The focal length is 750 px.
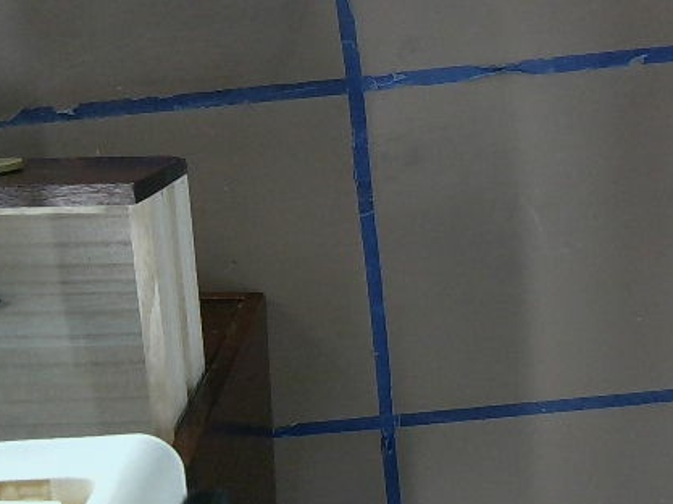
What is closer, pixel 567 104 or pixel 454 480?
pixel 567 104

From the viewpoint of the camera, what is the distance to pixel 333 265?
19.97 inches

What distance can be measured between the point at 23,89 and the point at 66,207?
21.5 centimetres

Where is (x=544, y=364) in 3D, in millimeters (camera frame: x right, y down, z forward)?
(147, 80, 520)

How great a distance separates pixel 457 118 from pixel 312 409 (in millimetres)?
230

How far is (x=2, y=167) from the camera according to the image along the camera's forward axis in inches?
13.13

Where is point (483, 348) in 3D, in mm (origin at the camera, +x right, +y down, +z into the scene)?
(103, 67, 519)

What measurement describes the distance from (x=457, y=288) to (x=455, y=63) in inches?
5.92

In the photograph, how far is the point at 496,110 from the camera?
0.468 metres

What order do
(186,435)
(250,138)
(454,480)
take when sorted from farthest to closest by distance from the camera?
(454,480) > (250,138) > (186,435)

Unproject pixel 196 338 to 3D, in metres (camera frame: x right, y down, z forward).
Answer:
(-0.071, 0.044, 0.392)

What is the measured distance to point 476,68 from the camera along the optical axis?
0.461 m

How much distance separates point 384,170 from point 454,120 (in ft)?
0.182

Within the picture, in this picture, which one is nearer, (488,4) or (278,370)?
(488,4)

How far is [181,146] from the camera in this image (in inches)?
19.25

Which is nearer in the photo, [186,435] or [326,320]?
[186,435]

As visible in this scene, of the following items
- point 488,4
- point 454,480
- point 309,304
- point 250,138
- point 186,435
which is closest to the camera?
point 186,435

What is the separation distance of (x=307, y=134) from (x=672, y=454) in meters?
0.353

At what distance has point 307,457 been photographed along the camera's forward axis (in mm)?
554

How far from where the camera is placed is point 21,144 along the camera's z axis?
1.626ft

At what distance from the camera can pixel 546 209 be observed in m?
0.486

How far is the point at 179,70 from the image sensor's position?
474 mm

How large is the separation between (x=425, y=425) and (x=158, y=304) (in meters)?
0.271
